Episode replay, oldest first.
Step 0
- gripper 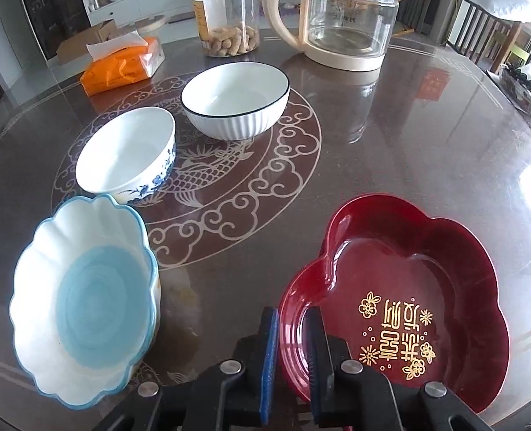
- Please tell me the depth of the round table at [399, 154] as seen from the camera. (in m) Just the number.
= 0.281
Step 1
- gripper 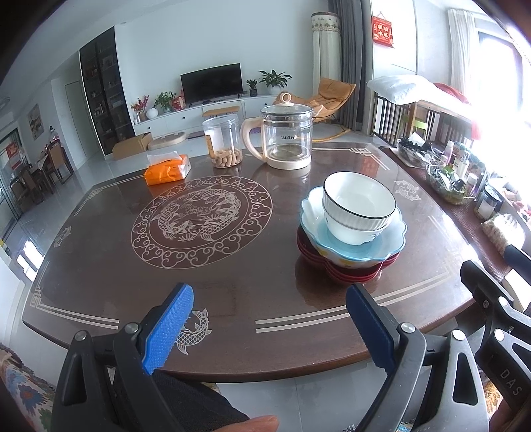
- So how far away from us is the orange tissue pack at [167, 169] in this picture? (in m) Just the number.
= 0.572
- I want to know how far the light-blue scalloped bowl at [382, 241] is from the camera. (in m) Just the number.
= 0.279
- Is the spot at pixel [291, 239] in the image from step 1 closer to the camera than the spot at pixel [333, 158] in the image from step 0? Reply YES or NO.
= NO
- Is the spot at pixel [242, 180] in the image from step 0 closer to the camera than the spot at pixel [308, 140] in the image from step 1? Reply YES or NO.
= YES
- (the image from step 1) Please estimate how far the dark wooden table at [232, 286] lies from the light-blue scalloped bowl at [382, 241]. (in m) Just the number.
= 0.249
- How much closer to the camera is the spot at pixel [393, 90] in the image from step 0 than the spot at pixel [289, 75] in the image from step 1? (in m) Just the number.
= 1.946
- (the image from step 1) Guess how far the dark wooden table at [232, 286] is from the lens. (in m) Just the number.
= 0.324
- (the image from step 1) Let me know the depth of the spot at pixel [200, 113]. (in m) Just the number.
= 2.451
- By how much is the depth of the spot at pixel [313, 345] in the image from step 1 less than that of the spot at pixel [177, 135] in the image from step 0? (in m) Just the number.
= 0.067
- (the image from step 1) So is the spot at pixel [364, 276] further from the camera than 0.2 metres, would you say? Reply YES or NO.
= YES
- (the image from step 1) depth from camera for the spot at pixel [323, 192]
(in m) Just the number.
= 0.274
